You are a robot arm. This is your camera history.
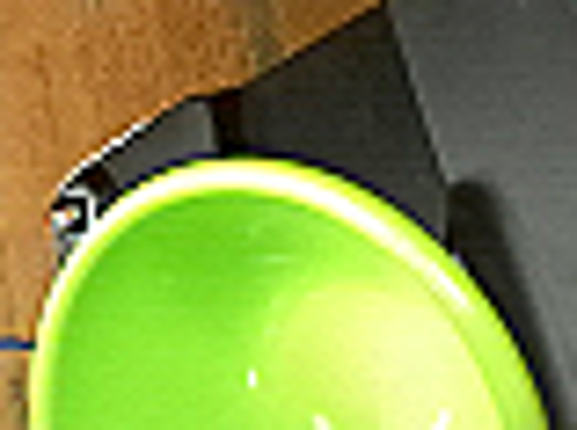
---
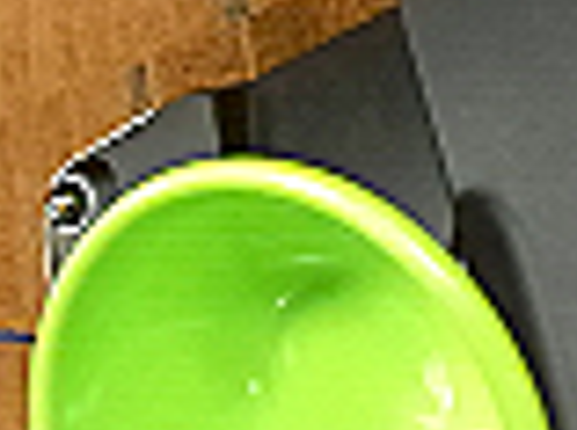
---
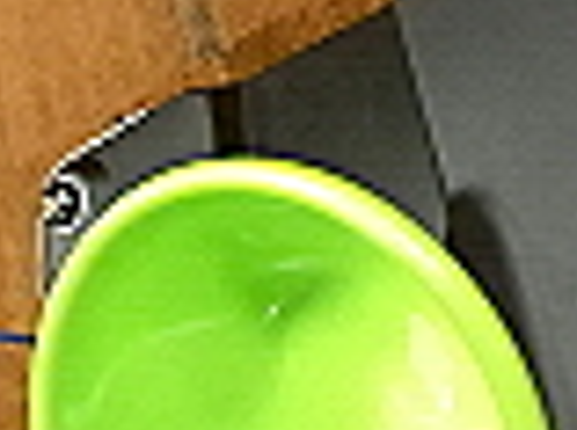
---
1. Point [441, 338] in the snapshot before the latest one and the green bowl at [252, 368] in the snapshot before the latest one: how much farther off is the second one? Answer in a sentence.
The gap is 1.0 inches.
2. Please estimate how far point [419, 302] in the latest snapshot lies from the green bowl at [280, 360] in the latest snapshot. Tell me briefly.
Around 1.6 inches.
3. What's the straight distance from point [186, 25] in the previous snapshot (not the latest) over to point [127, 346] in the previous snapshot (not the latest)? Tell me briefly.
Around 35.1 inches.
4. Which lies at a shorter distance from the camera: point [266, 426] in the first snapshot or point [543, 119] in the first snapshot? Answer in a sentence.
It looks like point [266, 426] in the first snapshot is nearer.
